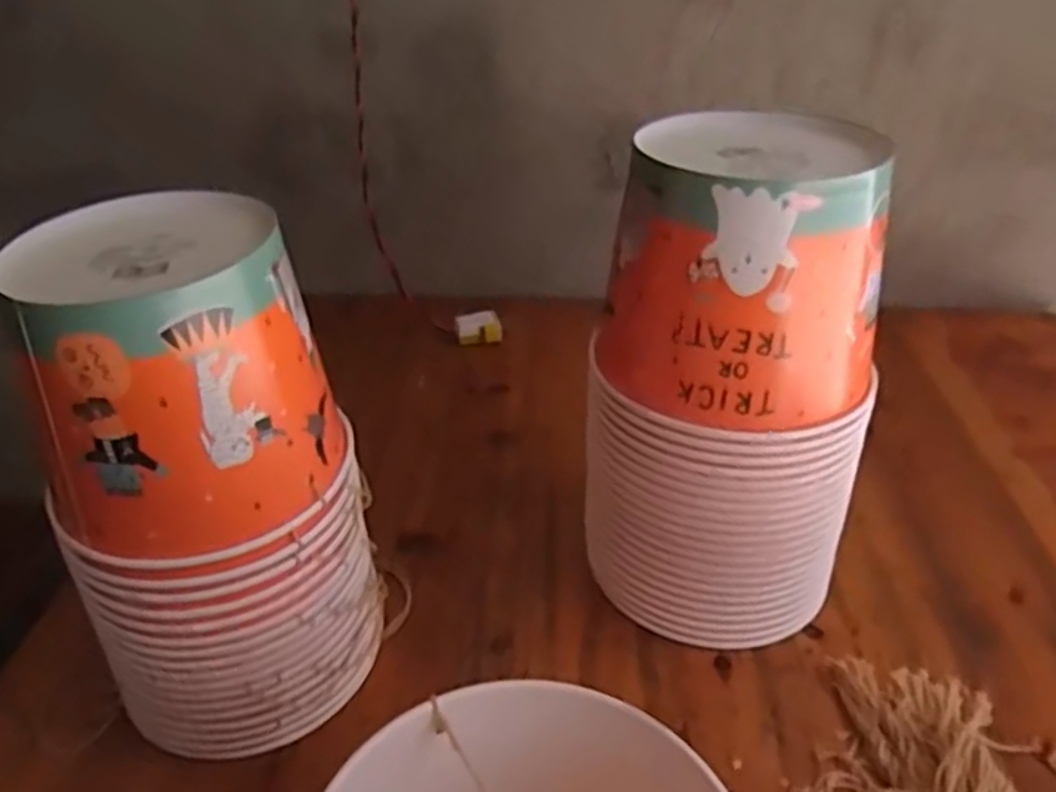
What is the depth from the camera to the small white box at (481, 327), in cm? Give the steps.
Edges: (454, 327), (502, 327)
True size across the line of sight ~ 4.9 cm
Size in the image = 502 - 454 = 48 px
Focal length ~ 850 px
Distance = focal length * true size / size in the image = 850 * 4.9 / 48 = 86.8 cm
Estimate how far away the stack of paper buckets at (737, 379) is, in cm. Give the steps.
Edges: (750, 109), (711, 648)
True size across the line of sight ~ 32.0 cm
Size in the image = sqrt((750 - 711)**2 + (648 - 109)**2) = 540 px
Distance = focal length * true size / size in the image = 850 * 32.0 / 540 = 50.4 cm
